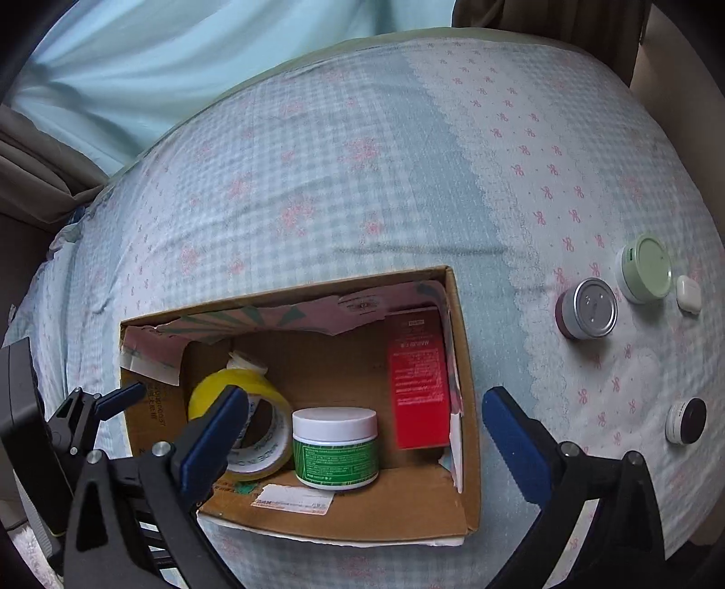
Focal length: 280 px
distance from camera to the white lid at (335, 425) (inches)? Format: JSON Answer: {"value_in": 7.3}
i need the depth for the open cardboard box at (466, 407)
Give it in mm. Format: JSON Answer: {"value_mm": 137}
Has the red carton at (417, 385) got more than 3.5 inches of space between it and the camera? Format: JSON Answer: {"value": true}
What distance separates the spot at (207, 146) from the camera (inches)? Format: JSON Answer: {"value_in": 14.3}
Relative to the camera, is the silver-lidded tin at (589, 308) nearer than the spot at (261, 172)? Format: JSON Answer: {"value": true}
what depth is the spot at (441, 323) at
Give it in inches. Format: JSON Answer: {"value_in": 7.9}
